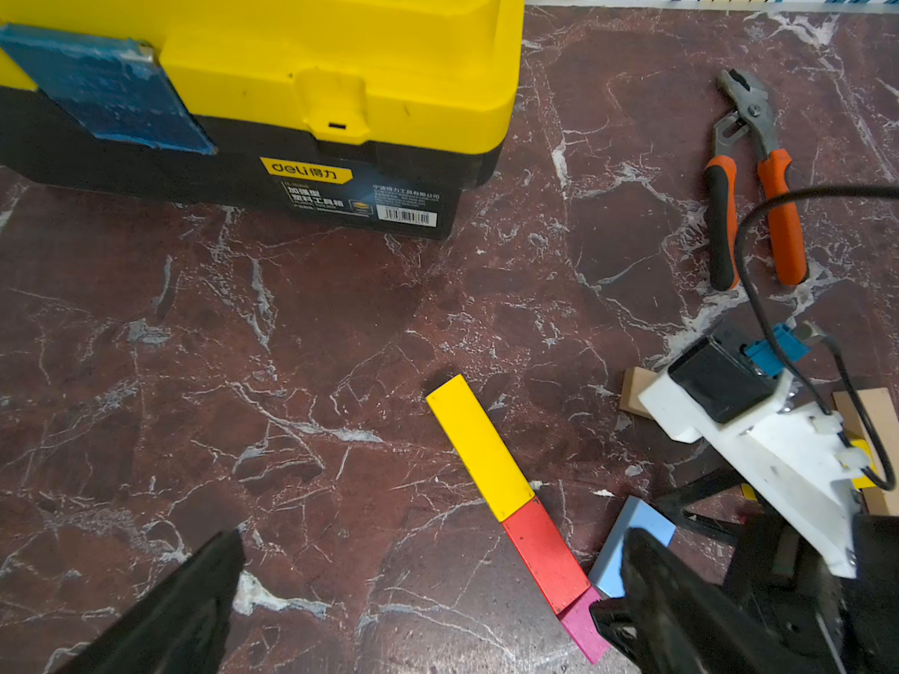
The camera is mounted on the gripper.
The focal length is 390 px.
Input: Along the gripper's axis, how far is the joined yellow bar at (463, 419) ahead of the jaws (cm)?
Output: 14.9
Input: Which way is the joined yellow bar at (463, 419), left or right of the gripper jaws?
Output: right
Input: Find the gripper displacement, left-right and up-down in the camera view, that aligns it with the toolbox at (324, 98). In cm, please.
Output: left: 4.5; up: 9.4
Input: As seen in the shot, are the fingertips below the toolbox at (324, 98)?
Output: yes
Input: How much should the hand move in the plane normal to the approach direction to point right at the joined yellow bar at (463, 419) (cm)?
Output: right: 2.3; down: 8.6
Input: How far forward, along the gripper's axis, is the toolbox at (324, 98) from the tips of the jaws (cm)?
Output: 12.9
